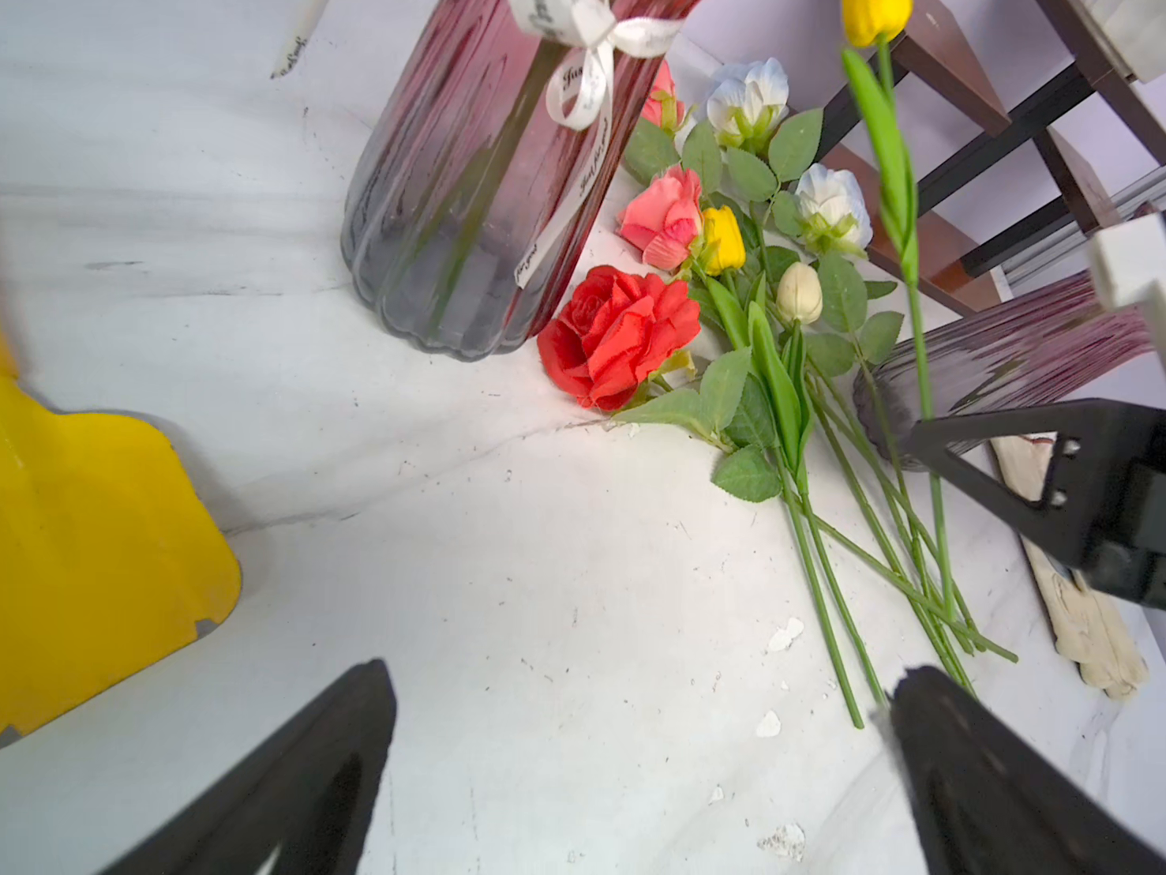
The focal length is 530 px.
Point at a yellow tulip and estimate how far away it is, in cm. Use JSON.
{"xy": [719, 225], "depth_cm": 37.4}
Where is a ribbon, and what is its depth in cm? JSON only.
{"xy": [556, 11], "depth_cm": 8.6}
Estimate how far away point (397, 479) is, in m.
0.23
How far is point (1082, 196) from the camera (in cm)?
54.5
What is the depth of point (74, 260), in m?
0.20
